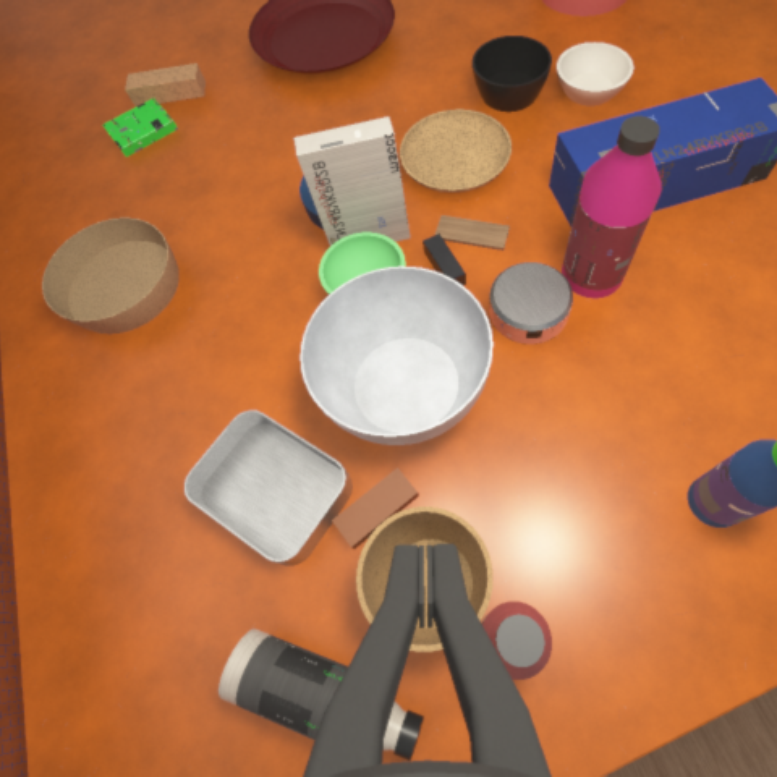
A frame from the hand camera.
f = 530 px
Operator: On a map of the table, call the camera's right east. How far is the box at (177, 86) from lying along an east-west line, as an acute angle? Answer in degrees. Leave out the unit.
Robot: 6
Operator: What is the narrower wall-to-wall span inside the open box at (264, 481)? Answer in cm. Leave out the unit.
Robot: 10
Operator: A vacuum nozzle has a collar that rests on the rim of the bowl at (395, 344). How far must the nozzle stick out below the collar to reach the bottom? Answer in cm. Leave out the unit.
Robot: 8
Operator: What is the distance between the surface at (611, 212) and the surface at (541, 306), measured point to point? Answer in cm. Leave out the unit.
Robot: 11
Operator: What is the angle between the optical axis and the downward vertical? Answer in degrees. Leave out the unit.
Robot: 26
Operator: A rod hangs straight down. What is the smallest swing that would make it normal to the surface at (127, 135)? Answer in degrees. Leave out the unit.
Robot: 1
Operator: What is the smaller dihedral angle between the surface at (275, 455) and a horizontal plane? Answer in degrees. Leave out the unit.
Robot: 0
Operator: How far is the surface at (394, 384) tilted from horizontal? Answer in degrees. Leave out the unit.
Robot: 0
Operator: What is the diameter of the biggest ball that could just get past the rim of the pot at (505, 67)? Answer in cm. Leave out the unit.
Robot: 10
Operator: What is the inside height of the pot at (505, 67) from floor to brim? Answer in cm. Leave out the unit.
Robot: 4
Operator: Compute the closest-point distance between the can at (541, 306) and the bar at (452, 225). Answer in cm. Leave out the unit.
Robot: 4
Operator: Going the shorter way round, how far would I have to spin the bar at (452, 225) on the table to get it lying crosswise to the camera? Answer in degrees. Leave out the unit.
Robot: 17
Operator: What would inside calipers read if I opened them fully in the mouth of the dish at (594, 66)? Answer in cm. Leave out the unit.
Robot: 9
